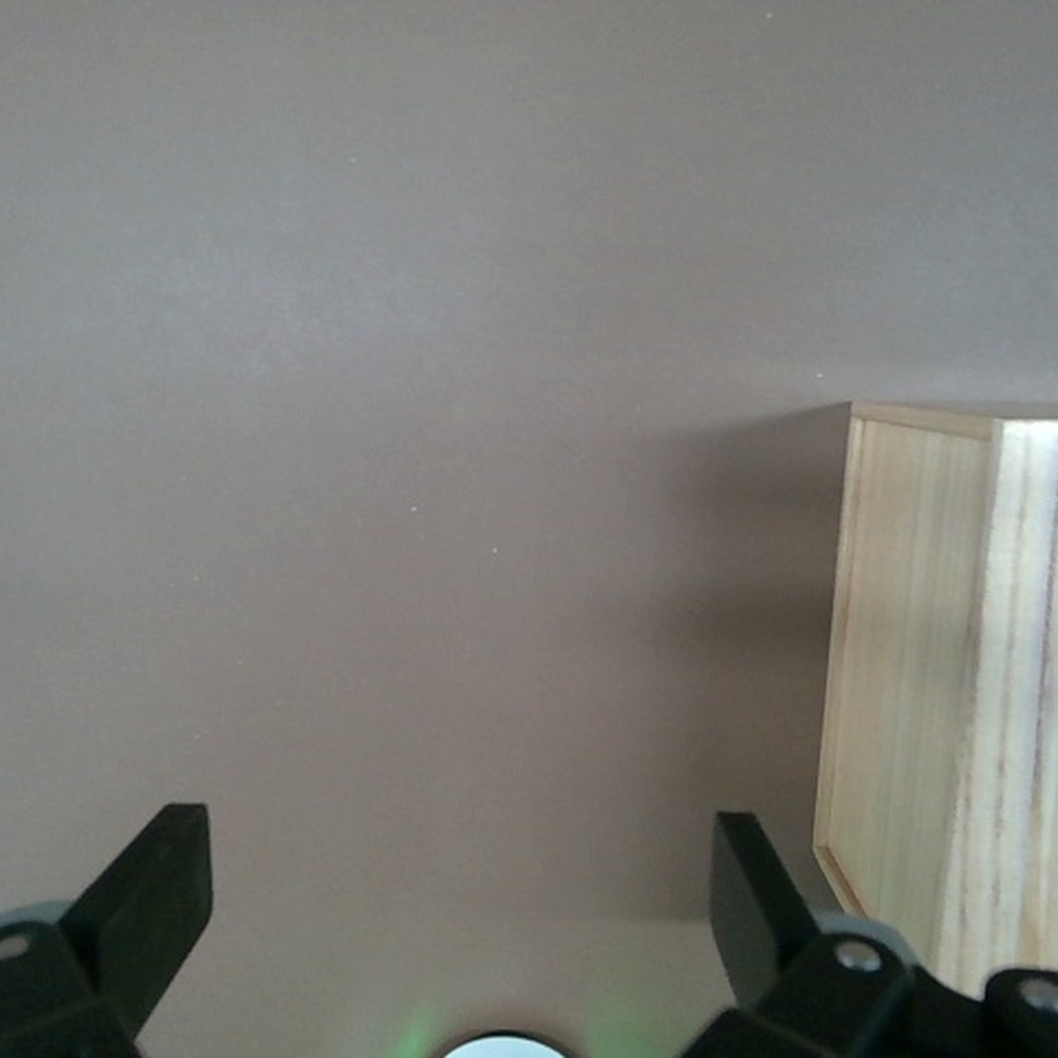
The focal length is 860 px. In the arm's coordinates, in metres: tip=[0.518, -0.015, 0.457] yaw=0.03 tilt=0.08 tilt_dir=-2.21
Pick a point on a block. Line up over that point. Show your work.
Block: pixel (1017, 781)
Going straight down, the gripper lands at: (535, 526)
Error right in the image ≈ 0.245 m
Error up in the image ≈ -0.100 m
Image right, in the arm's axes = (cos(yaw), sin(yaw)) = (cos(0.03), sin(0.03)) = (1.000, 0.030)
Image up, in the arm's axes = (-sin(yaw), cos(yaw)) = (-0.030, 1.000)
Move = error right · image right + error up · image up = 0.245 · (1.000, 0.030) + (-0.100) · (-0.030, 1.000) = (0.248, -0.093) m
Goal = tip + move = (0.518, -0.015) + (0.248, -0.093) = (0.766, -0.108) m
Length of the move = √(0.248² + (-0.093)²) = 0.265 m
Lined up already (within 0.02 m)? 0.265 ≥ 0.02, so no
